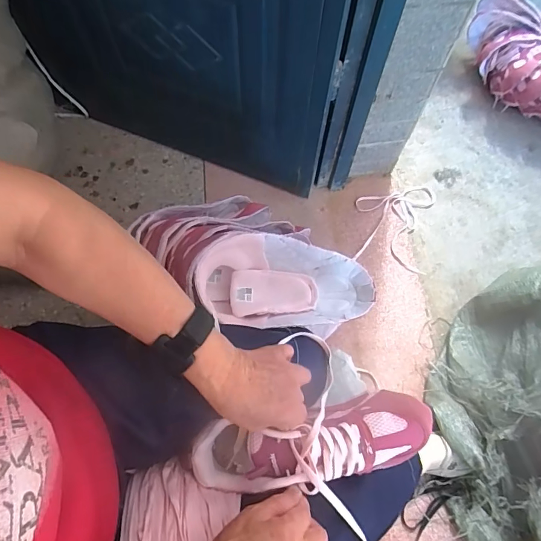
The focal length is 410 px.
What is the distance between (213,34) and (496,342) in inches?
33.36

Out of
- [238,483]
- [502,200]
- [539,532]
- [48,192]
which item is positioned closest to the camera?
[48,192]

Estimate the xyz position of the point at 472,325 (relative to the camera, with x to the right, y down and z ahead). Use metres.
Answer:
(0.463, 0.125, 0.937)

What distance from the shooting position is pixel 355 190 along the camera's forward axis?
107.7cm

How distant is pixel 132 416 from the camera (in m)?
0.42

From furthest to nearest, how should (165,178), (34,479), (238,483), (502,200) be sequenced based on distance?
(502,200) → (165,178) → (238,483) → (34,479)

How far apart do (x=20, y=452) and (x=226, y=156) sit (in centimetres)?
87.6

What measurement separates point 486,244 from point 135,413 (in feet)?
3.35

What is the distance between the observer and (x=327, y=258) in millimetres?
594

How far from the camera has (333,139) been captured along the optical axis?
2.968 feet

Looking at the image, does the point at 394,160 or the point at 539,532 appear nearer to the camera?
the point at 539,532

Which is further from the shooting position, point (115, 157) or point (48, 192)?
point (115, 157)

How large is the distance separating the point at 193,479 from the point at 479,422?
1.974ft

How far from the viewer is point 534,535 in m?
0.69

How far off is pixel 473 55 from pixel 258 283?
132.0 cm

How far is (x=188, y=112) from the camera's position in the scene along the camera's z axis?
0.94 m

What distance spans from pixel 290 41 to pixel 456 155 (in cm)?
78.5

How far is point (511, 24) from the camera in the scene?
1.37 meters

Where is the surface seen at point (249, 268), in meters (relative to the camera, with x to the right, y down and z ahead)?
(-0.033, -0.002, 0.624)

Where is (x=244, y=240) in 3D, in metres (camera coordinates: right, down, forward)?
(-0.036, -0.042, 0.572)

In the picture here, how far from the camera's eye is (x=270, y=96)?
770 millimetres

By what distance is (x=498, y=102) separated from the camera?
1375 millimetres
